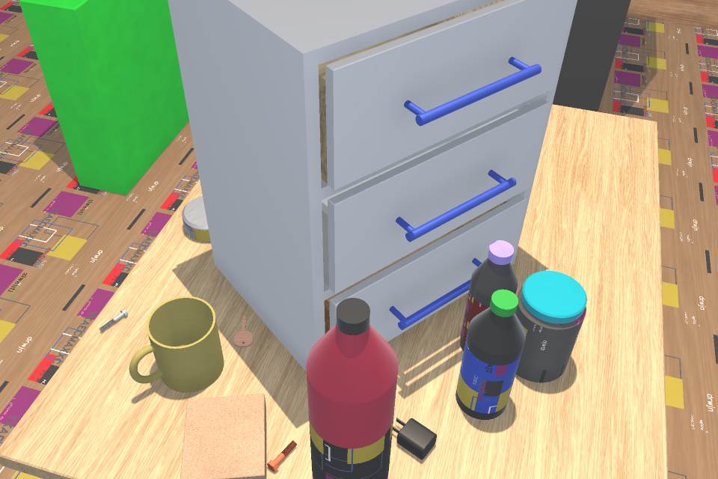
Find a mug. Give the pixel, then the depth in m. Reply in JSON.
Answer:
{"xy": [180, 331], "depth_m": 0.950}

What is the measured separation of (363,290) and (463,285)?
0.536 ft

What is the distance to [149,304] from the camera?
40.29 inches

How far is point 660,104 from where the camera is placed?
2632 mm

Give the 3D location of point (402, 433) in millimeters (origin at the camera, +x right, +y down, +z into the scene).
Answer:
(52, 236, 848)

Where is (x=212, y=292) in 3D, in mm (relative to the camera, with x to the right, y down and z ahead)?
(-219, 79, 1043)

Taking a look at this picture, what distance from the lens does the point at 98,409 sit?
893 mm

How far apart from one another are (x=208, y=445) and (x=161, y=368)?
13.2 centimetres

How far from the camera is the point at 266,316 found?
98.0cm

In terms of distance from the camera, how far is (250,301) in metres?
1.015

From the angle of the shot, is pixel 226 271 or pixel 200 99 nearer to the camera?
pixel 200 99

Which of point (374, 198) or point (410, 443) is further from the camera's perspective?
point (410, 443)

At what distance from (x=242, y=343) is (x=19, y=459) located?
304 mm

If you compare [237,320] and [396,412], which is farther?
[237,320]

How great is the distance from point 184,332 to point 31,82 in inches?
83.37

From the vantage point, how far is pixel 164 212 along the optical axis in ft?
7.017

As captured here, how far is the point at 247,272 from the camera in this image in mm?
967

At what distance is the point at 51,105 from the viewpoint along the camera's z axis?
2.553m
